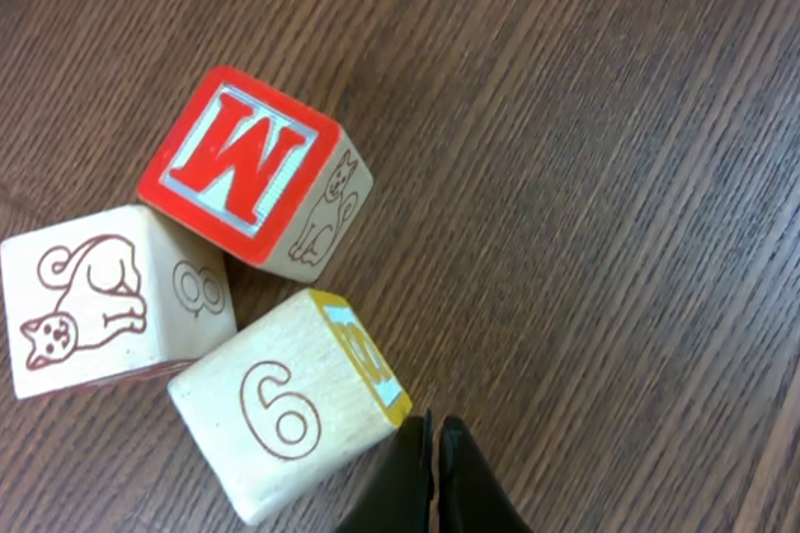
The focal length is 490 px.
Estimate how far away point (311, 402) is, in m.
0.083
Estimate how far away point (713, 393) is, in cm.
10.6
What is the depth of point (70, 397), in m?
0.118
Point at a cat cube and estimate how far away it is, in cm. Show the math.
Position in the image: (100, 298)
Endpoints: (94, 214), (129, 374)
Apparent size = sqrt((129 - 94)^2 + (374 - 214)^2) = 164 px
True size ≈ 3.1 cm
Depth = focal length * true size / apparent size = 490 * 3.1 / 164 = 9.3 cm
